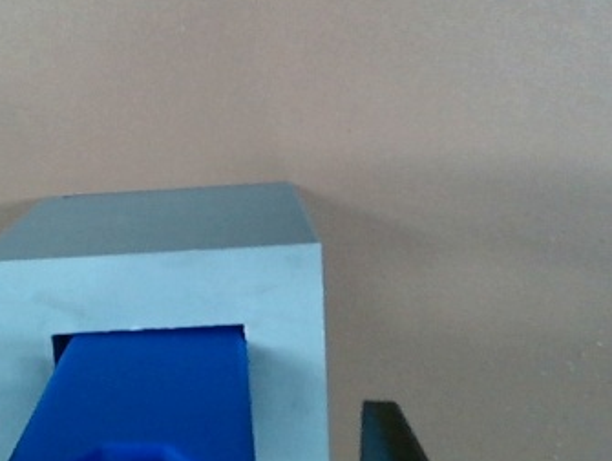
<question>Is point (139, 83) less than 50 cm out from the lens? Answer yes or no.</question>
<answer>yes</answer>
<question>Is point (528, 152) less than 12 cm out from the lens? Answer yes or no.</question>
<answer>no</answer>
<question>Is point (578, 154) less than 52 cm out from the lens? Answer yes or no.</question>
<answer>yes</answer>
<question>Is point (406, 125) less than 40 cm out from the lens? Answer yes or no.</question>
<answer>yes</answer>
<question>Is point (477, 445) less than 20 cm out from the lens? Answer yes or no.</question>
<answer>no</answer>
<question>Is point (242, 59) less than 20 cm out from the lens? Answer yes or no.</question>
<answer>no</answer>
